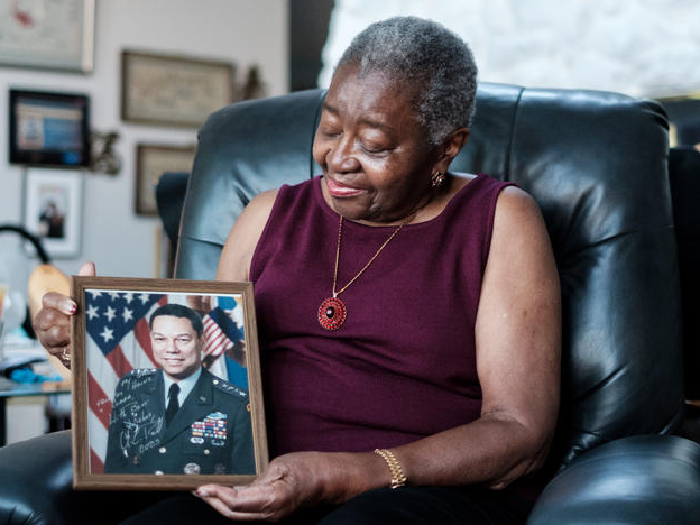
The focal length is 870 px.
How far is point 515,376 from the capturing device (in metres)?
1.29

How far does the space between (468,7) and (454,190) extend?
268 centimetres

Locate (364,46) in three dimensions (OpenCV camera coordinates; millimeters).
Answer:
(22, -339, 1360)

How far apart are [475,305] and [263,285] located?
1.19 ft

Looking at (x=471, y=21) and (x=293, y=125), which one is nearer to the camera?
(x=293, y=125)

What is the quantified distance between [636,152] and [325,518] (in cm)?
90

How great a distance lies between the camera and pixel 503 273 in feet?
4.43

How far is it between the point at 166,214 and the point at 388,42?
1.15m

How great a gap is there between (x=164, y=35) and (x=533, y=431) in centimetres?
368

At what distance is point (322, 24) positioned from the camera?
182 inches

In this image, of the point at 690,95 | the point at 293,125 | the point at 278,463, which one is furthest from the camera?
the point at 690,95

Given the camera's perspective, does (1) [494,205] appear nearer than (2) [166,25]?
Yes

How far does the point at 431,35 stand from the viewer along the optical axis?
1.37 metres

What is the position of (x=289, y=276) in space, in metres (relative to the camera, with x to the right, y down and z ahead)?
(-0.10, 0.02, 1.45)

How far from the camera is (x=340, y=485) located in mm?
1149

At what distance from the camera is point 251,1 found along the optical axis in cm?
465

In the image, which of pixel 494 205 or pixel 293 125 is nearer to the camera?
pixel 494 205

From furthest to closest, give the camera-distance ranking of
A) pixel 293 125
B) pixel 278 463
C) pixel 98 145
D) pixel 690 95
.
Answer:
pixel 98 145
pixel 690 95
pixel 293 125
pixel 278 463

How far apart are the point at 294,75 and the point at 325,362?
11.6 ft

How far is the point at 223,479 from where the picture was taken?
1161 millimetres

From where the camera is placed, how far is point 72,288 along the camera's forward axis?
1.21m

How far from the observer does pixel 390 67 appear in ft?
4.35

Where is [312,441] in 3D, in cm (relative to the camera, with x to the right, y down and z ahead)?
(-6, 28, 136)
